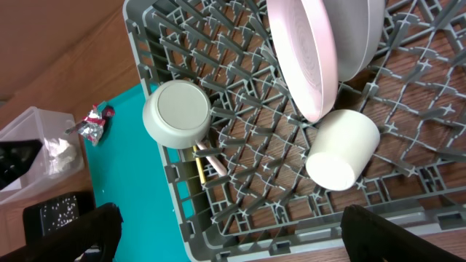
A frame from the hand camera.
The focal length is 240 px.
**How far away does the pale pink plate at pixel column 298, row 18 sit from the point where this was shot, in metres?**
About 0.303 meters.

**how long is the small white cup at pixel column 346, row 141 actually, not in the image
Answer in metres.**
About 0.102 meters.

